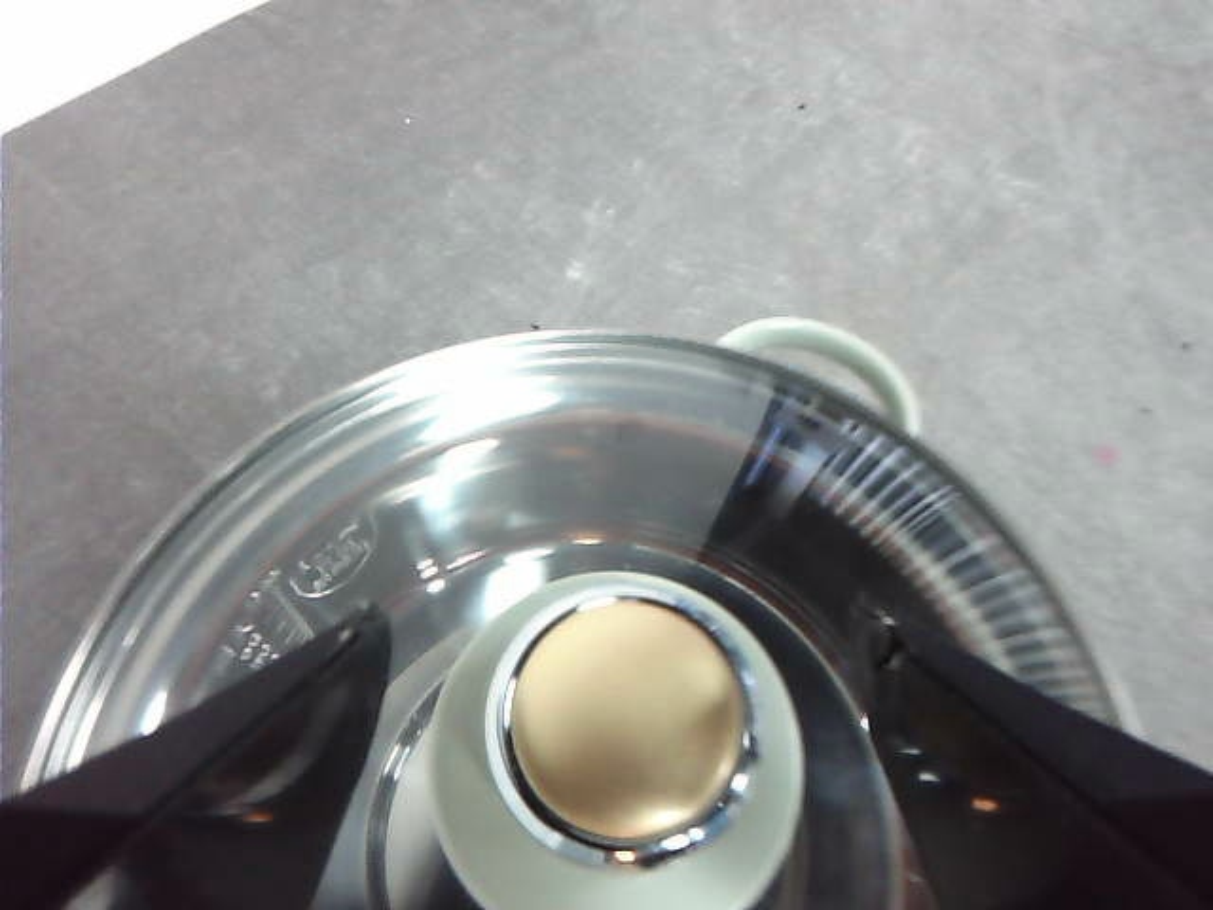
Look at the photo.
Wider than 5 centimetres? I mean the knob seen at <626, 717>. Yes or no?
Answer:
No
